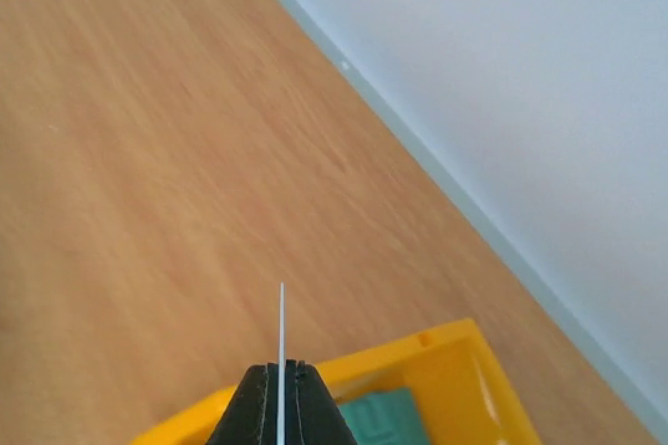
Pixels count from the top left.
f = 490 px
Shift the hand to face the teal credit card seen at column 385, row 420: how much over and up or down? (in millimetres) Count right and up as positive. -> (59, -152)
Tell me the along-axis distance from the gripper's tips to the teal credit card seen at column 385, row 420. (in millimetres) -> 128
